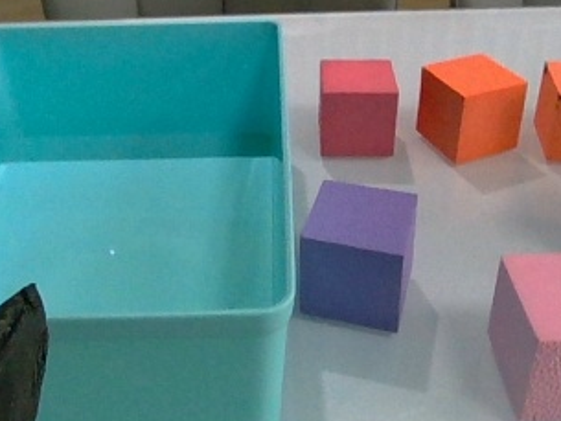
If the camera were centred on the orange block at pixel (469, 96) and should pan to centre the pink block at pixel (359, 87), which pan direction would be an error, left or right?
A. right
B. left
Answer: A.
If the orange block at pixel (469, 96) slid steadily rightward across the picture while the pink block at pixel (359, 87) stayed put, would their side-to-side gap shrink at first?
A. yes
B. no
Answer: B.
